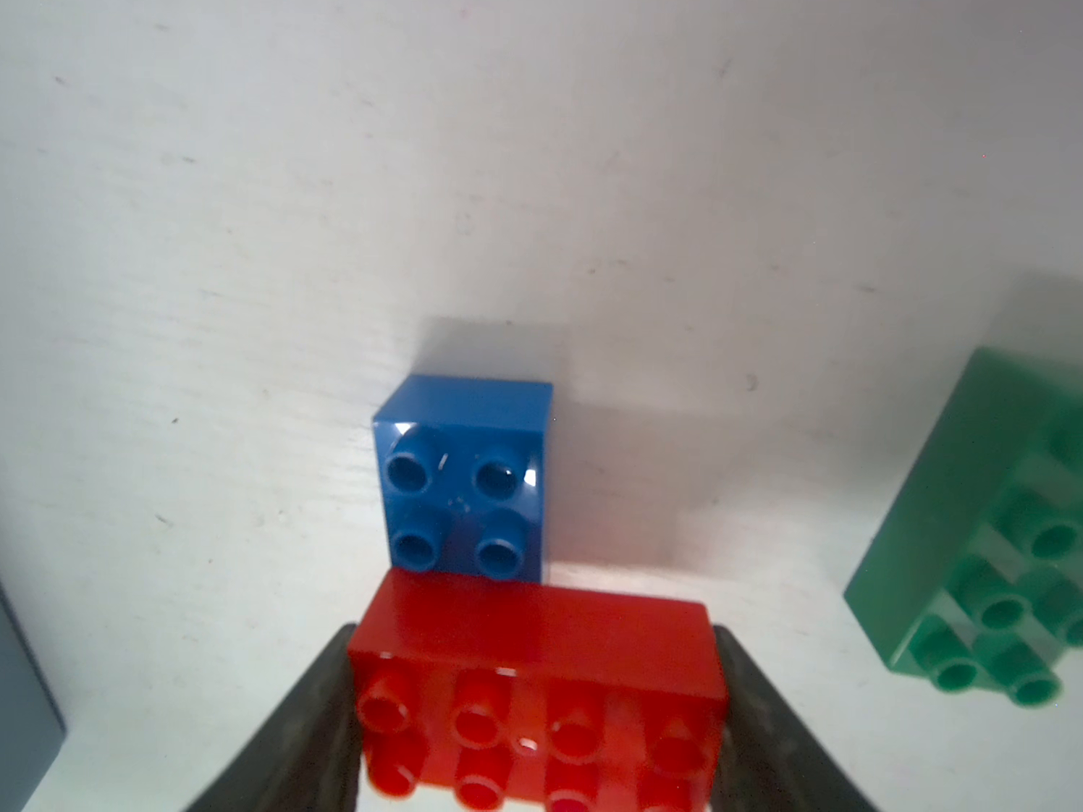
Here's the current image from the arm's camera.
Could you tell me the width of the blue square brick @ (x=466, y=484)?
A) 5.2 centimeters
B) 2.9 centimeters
B
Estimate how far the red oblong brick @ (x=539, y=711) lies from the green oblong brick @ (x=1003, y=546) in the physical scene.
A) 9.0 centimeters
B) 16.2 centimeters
A
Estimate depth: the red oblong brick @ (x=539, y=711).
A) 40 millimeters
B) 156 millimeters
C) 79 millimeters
C
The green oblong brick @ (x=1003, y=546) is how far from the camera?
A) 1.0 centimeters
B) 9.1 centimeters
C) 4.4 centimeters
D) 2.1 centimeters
B
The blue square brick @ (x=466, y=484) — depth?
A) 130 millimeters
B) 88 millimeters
B
